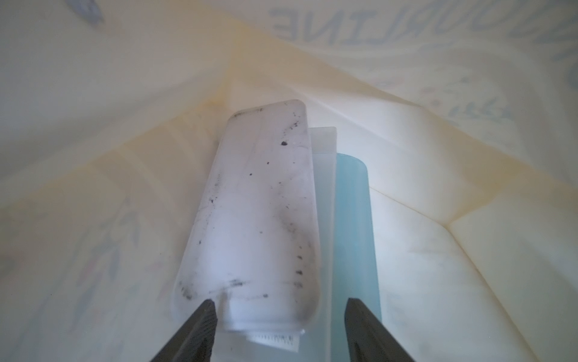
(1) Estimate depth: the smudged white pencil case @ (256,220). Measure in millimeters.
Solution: 129 mm
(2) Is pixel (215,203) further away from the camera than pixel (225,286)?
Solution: Yes
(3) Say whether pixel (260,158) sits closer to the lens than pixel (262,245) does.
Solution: No
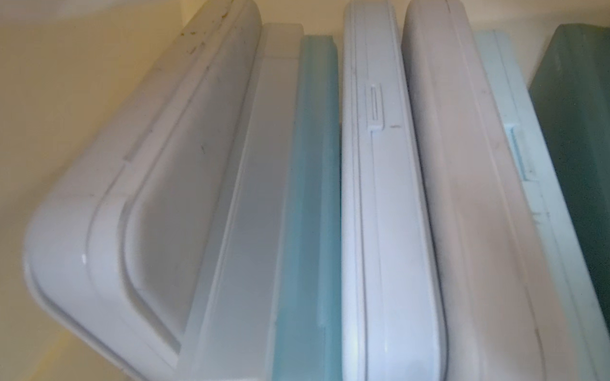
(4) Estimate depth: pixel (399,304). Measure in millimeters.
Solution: 80 mm
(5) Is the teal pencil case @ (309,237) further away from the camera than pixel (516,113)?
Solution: No
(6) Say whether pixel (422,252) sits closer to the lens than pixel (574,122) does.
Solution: Yes
